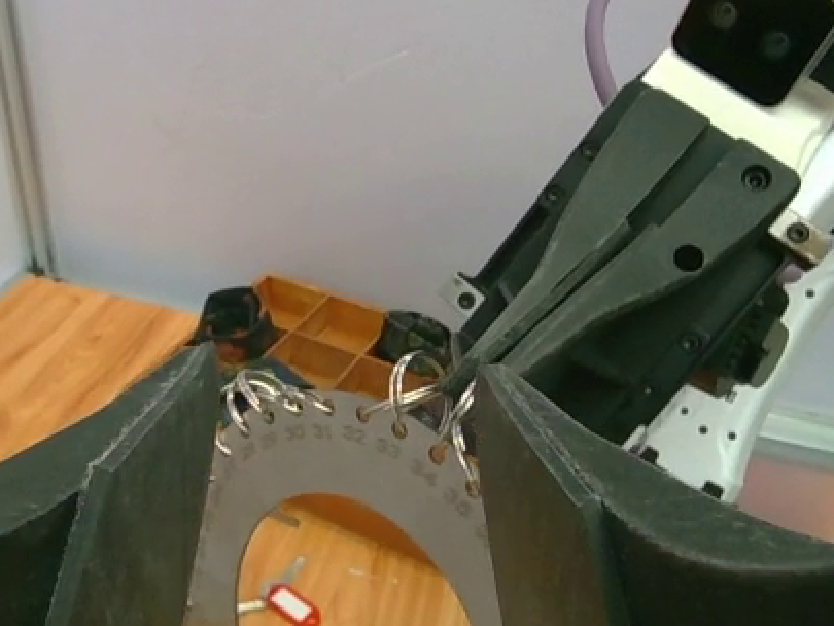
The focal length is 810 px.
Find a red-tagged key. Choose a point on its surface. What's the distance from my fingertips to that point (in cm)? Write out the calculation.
Where the fingertips would meet: at (340, 371), depth: about 14.9 cm
Red-tagged key: at (287, 602), depth: about 62.8 cm
Forward = object depth - fingertip depth = 62.8 - 14.9 = 47.9 cm
Right of the fingertips: about -4.4 cm
Down from the fingertips: about 24.1 cm
Distance = sqrt(forward^2 + right^2 + down^2) = sqrt(47.9^2 + (-4.4)^2 + 24.1^2) = 53.8 cm
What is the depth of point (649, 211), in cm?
22.8
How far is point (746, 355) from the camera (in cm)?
35.2
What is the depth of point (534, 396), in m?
0.118
